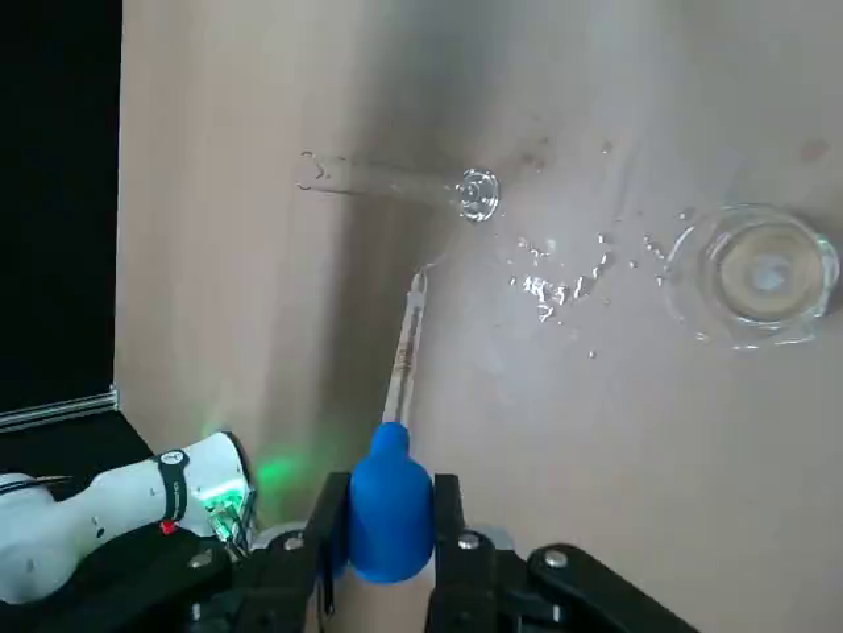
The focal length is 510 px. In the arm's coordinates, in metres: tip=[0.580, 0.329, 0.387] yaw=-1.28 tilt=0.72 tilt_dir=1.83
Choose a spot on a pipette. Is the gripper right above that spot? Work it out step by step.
Pipette: at (390, 507)
Where the gripper would land: (704, 345)
Error right in the image ≈ 0.016 m, after correcting for the viewing angle (in raw pixels, the point is left of the landing spot)
Error up in the image ≈ 0.008 m, after correcting for the viewing angle (in raw pixels, the point is below the landing spot)
Image right, in the arm's axes = (cos(yaw), sin(yaw)) = (cos(-1.28), sin(-1.28)) = (0.287, -0.958)
Image up, in the arm's axes = (-sin(yaw), cos(yaw)) = (0.958, 0.287)
Move = error right × image right + error up × image up = 0.016 × (0.287, -0.958) + 0.008 × (0.958, 0.287) = (0.012, -0.013) m
Goal = tip + move = (0.580, 0.329) + (0.012, -0.013) = (0.592, 0.316) m
Distance to move = √(0.012² + (-0.013)²) = 0.018 m
Lined up (within 0.02 m)? 0.018 < 0.02, so yes
